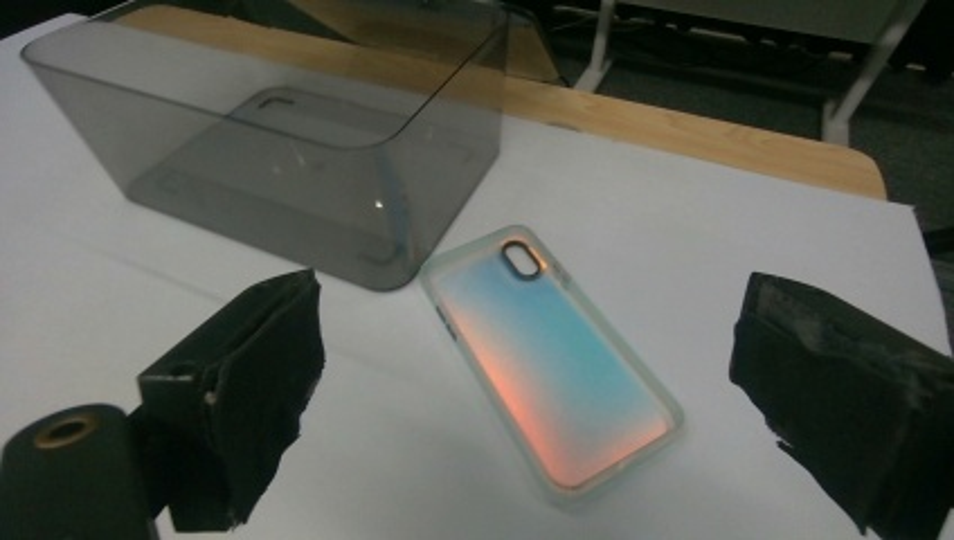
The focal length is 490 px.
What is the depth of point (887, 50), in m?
1.286
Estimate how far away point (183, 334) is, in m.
0.258
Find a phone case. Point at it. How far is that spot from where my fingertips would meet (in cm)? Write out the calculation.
Where the fingertips would meet: pixel (514, 297), depth ≈ 11.2 cm
Phone case: pixel (552, 361), depth ≈ 24.8 cm
Forward = object depth - fingertip depth = 24.8 - 11.2 = 13.6 cm
Right of the fingertips ≈ 3.0 cm
Down from the fingertips ≈ 4.0 cm
Straight-line distance = √(forward² + right² + down²) = √(13.6² + 3.0² + 4.0²) = 14.5 cm
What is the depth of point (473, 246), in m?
0.296
